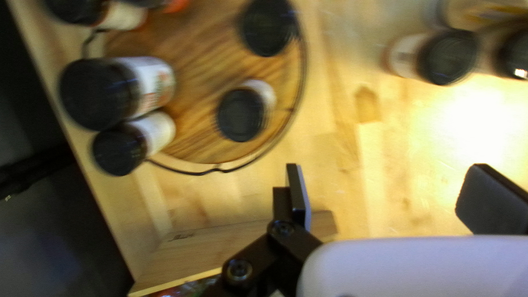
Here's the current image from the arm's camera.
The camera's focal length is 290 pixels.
From the camera's view, is it untrue that the black-capped jar @ (x=116, y=88) is not to the right of the black-lidded round jar @ (x=431, y=56)?
Answer:
no
If the black-capped jar @ (x=116, y=88) were moved halfway toward the black-lidded round jar @ (x=431, y=56), would it then be left of the black-lidded round jar @ (x=431, y=56) in the camera's view?
Answer:
yes
